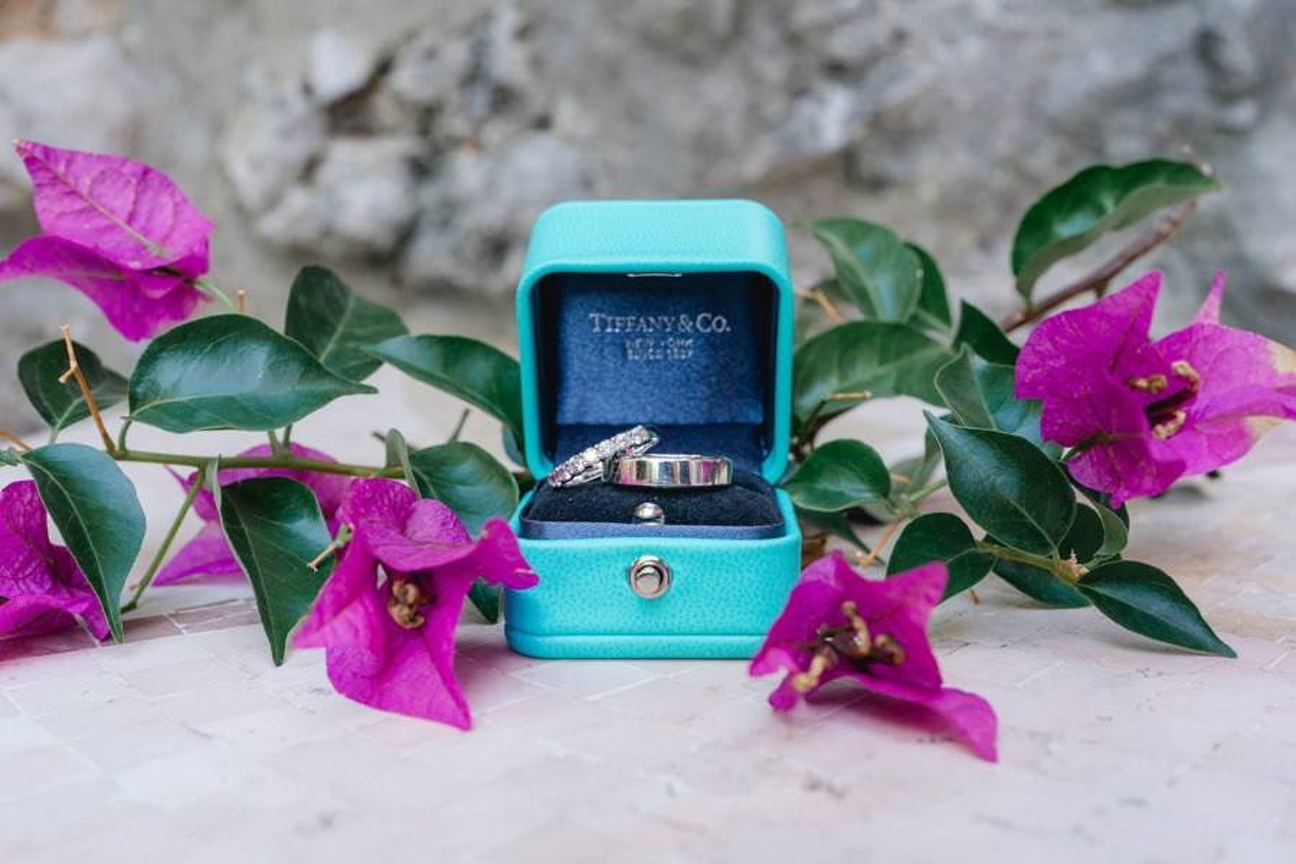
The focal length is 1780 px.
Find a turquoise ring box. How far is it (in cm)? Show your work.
Location: (683, 382)
Edges: (648, 654), (661, 205)
Apparent size = sqrt((661 - 648)^2 + (654 - 205)^2) = 449 px
True size ≈ 7.7 cm
Depth = focal length * true size / apparent size = 1780 * 7.7 / 449 = 30.5 cm
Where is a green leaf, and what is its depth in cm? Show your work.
Location: (229, 379)
Edges: (131, 379), (370, 388)
Apparent size = sqrt((370 - 131)^2 + (388 - 379)^2) = 239 px
True size ≈ 3.8 cm
Depth = focal length * true size / apparent size = 1780 * 3.8 / 239 = 28.3 cm
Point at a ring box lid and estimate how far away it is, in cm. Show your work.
Location: (658, 330)
Edges: (517, 307), (791, 353)
Apparent size = sqrt((791 - 517)^2 + (353 - 307)^2) = 278 px
True size ≈ 5.1 cm
Depth = focal length * true size / apparent size = 1780 * 5.1 / 278 = 32.7 cm
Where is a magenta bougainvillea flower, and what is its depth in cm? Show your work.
Location: (405, 601)
Edges: (379, 707), (428, 500)
Apparent size = sqrt((428 - 379)^2 + (707 - 500)^2) = 213 px
True size ≈ 3.1 cm
Depth = focal length * true size / apparent size = 1780 * 3.1 / 213 = 25.9 cm
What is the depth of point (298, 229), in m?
0.416
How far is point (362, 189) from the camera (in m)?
0.413
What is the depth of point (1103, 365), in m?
0.269
